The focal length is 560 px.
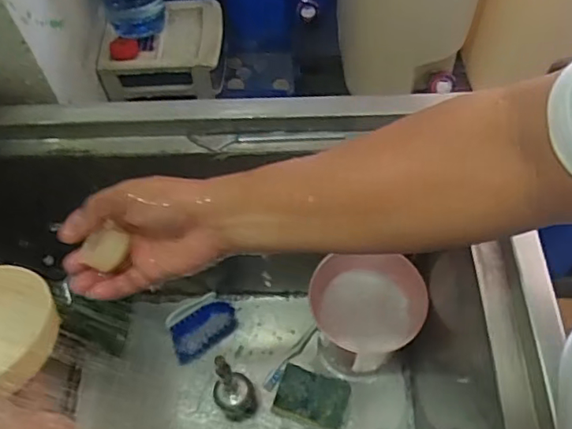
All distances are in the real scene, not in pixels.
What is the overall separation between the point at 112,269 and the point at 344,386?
0.471 metres

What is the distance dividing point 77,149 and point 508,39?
0.581 metres

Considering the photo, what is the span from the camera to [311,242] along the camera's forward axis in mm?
395

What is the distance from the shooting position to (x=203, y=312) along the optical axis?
33.48 inches

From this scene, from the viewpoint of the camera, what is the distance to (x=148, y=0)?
756 mm

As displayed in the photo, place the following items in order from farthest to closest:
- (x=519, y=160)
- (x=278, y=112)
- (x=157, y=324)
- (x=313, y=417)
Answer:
(x=157, y=324) > (x=313, y=417) > (x=278, y=112) > (x=519, y=160)

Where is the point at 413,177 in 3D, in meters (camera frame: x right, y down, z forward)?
(0.082, -0.024, 0.361)

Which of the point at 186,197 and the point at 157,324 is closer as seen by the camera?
the point at 186,197

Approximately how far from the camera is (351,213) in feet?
1.243

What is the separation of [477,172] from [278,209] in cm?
13.5

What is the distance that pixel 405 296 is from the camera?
0.739 meters

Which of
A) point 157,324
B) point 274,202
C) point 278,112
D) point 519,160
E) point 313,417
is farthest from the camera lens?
point 157,324

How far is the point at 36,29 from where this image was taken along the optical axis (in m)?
0.573

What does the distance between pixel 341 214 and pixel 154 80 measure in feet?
1.578

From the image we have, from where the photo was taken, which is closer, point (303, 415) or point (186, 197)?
point (186, 197)

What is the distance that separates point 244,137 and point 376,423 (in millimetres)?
467

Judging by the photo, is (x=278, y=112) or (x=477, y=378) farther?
(x=477, y=378)

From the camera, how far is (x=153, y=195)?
40.9 cm

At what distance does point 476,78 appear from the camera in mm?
822

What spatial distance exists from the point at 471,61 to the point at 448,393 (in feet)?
1.576

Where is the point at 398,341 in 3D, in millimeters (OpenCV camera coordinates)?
(142, 161, 713)

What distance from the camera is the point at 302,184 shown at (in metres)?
0.387

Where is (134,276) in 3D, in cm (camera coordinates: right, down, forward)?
(-12.1, 5.0, 44.7)
